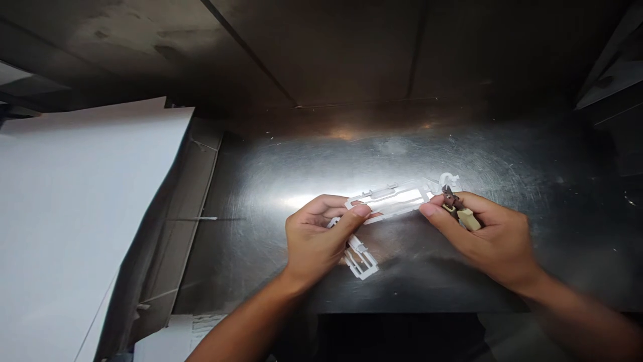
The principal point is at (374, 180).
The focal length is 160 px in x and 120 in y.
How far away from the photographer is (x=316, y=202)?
0.583 feet

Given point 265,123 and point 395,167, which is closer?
point 395,167

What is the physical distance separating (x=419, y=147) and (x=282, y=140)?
302 millimetres

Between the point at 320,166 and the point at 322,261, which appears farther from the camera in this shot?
the point at 320,166

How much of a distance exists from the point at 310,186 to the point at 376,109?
265mm

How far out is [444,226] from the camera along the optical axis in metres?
0.16

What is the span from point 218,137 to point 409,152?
43.9 centimetres

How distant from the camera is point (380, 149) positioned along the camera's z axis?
1.091 ft

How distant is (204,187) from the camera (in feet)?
1.08

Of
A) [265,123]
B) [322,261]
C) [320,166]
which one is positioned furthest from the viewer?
[265,123]

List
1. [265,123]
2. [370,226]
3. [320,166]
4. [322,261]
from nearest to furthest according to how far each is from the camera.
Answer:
[322,261] < [370,226] < [320,166] < [265,123]

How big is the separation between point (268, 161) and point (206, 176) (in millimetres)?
128

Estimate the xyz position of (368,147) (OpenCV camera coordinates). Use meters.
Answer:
(-0.012, -0.092, 0.337)

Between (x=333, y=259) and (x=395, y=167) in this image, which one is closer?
(x=333, y=259)

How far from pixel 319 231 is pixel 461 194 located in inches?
6.33

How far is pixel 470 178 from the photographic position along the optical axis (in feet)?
1.01

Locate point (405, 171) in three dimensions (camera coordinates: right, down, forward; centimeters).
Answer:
(6.3, -2.4, 31.5)

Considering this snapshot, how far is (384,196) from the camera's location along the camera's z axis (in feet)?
0.57

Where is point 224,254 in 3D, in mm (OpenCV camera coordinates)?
(-279, 182, 298)

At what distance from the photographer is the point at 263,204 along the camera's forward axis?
0.32m

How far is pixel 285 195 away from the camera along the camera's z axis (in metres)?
0.32

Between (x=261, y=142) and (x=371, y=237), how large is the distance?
1.185 ft

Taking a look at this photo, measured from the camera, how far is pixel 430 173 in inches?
12.28
